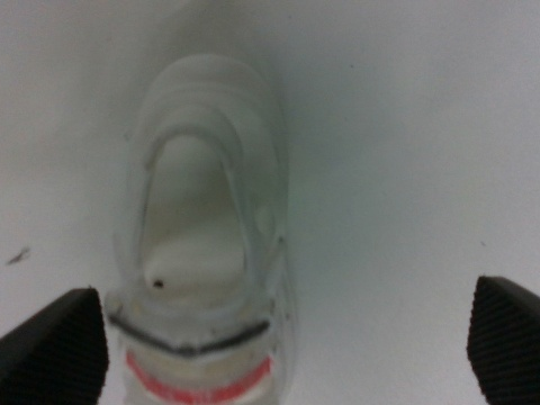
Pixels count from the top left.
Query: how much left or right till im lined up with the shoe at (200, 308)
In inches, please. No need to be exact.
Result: It comes to 1 inch to the left.
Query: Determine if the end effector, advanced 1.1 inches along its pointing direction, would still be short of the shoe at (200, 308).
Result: No
